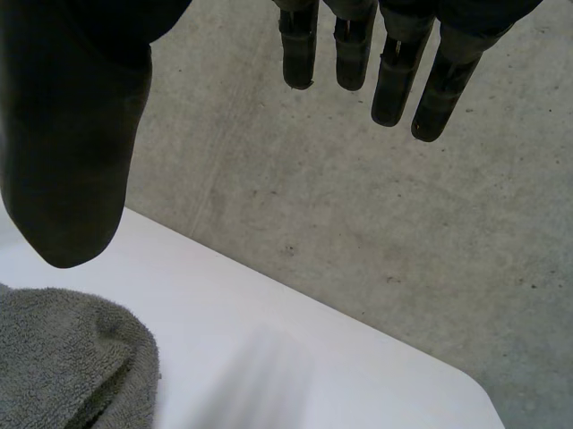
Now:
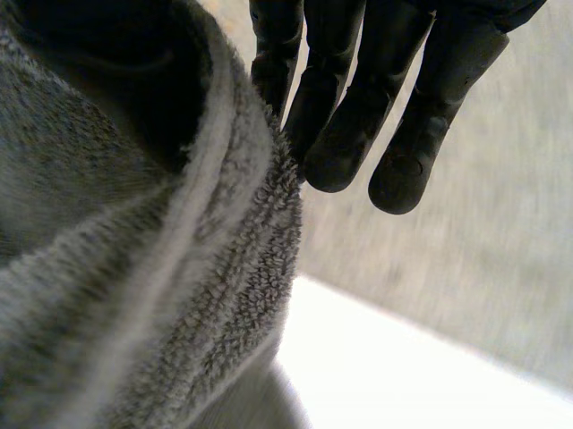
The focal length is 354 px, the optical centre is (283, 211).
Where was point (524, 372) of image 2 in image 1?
[381, 324]
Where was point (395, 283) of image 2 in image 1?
[290, 256]
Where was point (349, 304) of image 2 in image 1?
[251, 273]
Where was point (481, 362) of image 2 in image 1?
[351, 318]
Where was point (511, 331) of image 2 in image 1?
[375, 294]
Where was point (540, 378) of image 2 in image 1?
[391, 328]
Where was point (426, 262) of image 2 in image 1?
[315, 239]
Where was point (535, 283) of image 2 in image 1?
[394, 259]
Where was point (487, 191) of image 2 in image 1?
[364, 184]
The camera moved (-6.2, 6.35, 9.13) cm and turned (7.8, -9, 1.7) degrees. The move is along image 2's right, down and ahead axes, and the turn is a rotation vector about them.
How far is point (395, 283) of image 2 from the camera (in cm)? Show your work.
Match in image 1: (290, 256)
Lens distortion: small
Without the rotation = (290, 256) rotated by (-7.8, 9, -1.7) degrees = (349, 306)
Shift in x = 349 − 395 = -46 px
Pixels from centre = 349 − 283 = 66 px
Depth = (focal length × move right − pixels from centre × move ahead) ÷ shift = (354 × (-6.2) − 66 × 9.13) ÷ (-46) = (-2194.8 − 602.58) ÷ (-46) = -2797.38 ÷ (-46) = 60.8 cm
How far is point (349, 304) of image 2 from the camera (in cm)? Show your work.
Match in image 1: (251, 273)
Lens distortion: small
Without the rotation = (251, 273) rotated by (-7.8, 9, -1.7) degrees = (309, 324)
Shift in x = 309 − 349 = -40 px
Pixels from centre = 309 − 283 = 26 px
Depth = (focal length × move right − pixels from centre × move ahead) ÷ shift = (354 × (-6.2) − 26 × 9.13) ÷ (-40) = (-2194.8 − 237.38) ÷ (-40) = -2432.18 ÷ (-40) = 60.8 cm
